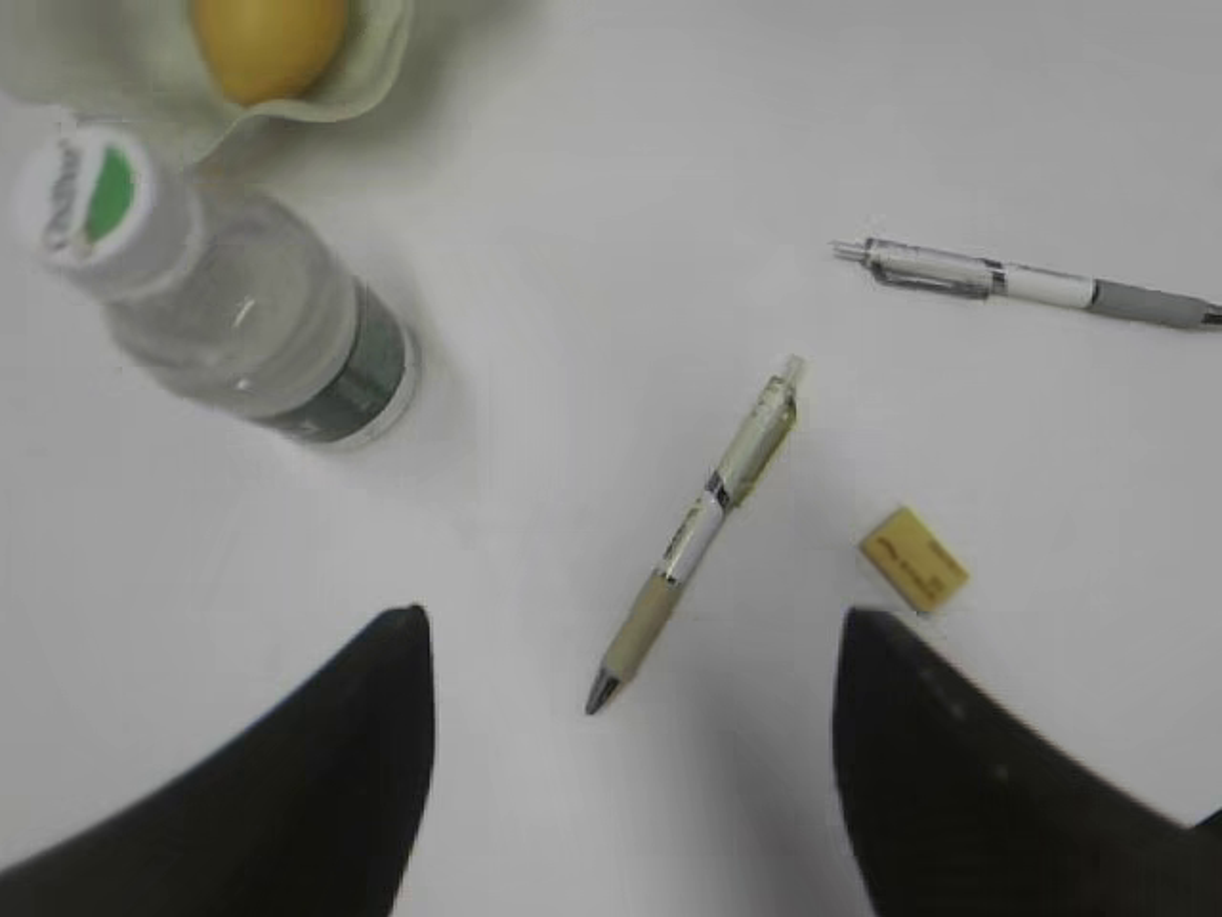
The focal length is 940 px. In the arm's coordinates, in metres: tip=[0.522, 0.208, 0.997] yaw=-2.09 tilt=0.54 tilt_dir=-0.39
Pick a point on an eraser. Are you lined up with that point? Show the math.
Eraser: pixel (905, 553)
Going straight down, the gripper lands at: (667, 624)
Gap right in the image: about 0.083 m
Gap up in the image: about 0.026 m
Image right, in the arm's axes = (cos(yaw), sin(yaw)) = (cos(-2.09), sin(-2.09)) = (-0.496, -0.868)
Image up, in the arm's axes = (-sin(yaw), cos(yaw)) = (0.868, -0.496)
Move = gap right * image right + gap up * image up = 0.083 * (-0.496, -0.868) + 0.026 * (0.868, -0.496) = (-0.019, -0.085) m
Goal = tip + move = (0.522, 0.208) + (-0.019, -0.085) = (0.503, 0.123) m
Distance to move = sqrt((-0.019)^2 + (-0.085)^2) = 0.087 m
Lined up (within 0.02 m)? 0.087 >= 0.02, so no
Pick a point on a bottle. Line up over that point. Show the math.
Bottle: pixel (222, 295)
Going straight down, the gripper lands at: (667, 624)
Gap right in the image: about -0.111 m
Gap up in the image: about 0.087 m
Image right, in the arm's axes = (cos(yaw), sin(yaw)) = (cos(-2.09), sin(-2.09)) = (-0.496, -0.868)
Image up, in the arm's axes = (-sin(yaw), cos(yaw)) = (0.868, -0.496)
Move = gap right * image right + gap up * image up = -0.111 * (-0.496, -0.868) + 0.087 * (0.868, -0.496) = (0.131, 0.053) m
Goal = tip + move = (0.522, 0.208) + (0.131, 0.053) = (0.653, 0.261) m
Distance to move = sqrt(0.131^2 + 0.053^2) = 0.141 m
Lined up before the move (within 0.02 m)? 0.141 >= 0.02, so no
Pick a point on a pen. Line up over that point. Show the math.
Pen: pixel (760, 434)
Going straight down, the gripper lands at: (667, 624)
Gap right in the image: about 0.035 m
Gap up in the image: about 0.068 m
Image right, in the arm's axes = (cos(yaw), sin(yaw)) = (cos(-2.09), sin(-2.09)) = (-0.496, -0.868)
Image up, in the arm's axes = (-sin(yaw), cos(yaw)) = (0.868, -0.496)
Move = gap right * image right + gap up * image up = 0.035 * (-0.496, -0.868) + 0.068 * (0.868, -0.496) = (0.042, -0.064) m
Goal = tip + move = (0.522, 0.208) + (0.042, -0.064) = (0.564, 0.144) m
Distance to move = sqrt(0.042^2 + (-0.064)^2) = 0.077 m
Lined up before the move (within 0.02 m)? 0.077 >= 0.02, so no
